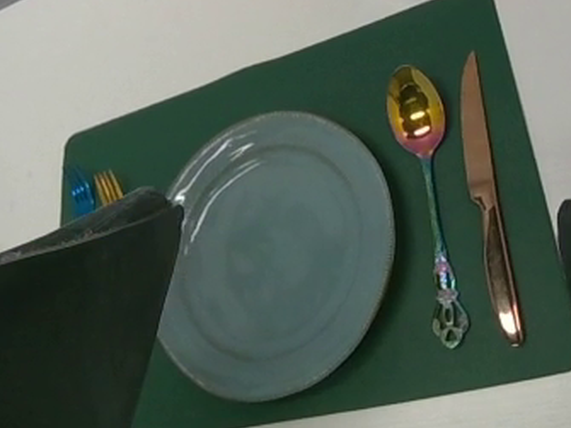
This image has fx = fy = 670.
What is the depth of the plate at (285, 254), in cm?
50.4
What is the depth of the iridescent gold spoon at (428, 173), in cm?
47.8
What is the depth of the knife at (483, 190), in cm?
48.6
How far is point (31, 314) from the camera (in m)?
0.09
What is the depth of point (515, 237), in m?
0.46
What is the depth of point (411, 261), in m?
0.48
